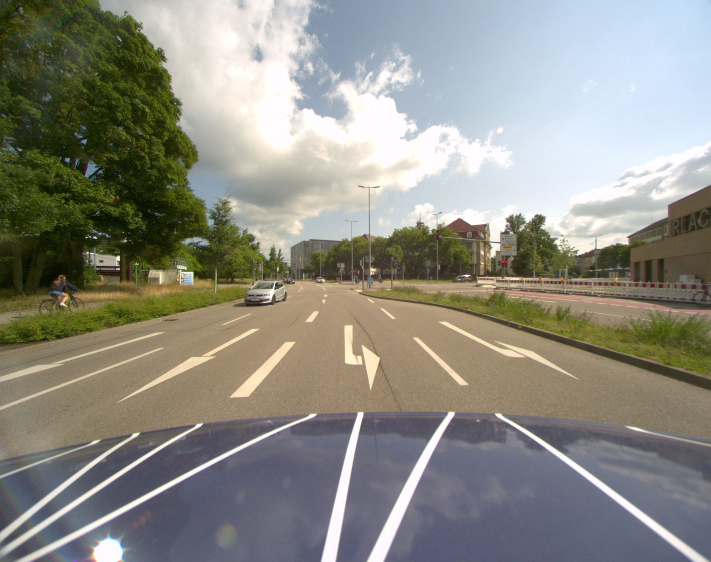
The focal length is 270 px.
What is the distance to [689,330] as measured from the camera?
5.18 m

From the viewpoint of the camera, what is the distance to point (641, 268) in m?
28.3

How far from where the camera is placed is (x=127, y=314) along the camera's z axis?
9.75m

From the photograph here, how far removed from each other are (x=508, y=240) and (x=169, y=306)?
3109cm

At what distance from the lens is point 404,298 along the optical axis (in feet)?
55.0

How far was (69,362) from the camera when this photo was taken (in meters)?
6.00

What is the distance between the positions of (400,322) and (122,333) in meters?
9.30

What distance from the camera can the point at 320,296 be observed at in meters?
23.4

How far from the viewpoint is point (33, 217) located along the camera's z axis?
21.8 ft

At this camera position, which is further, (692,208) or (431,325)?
(692,208)

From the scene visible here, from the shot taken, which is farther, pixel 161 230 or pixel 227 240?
pixel 161 230

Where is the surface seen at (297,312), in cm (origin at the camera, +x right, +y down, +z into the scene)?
(-279, 154, 1312)

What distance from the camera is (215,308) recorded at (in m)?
15.4

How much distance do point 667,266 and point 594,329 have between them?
2645 centimetres

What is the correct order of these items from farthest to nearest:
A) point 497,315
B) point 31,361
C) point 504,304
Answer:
1. point 504,304
2. point 497,315
3. point 31,361

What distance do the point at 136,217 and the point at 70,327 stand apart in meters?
11.5

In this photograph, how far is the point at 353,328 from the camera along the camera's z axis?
8705 mm

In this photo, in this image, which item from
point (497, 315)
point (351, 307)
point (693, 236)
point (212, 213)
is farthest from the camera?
point (693, 236)

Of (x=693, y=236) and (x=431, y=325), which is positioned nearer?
(x=431, y=325)

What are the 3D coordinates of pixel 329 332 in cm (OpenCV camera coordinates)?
(-79, 157, 825)

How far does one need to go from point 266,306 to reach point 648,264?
3777 cm

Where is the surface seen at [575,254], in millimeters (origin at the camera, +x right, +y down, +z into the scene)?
(23674, -2825, 28321)

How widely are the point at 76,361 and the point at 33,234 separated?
3.29 m
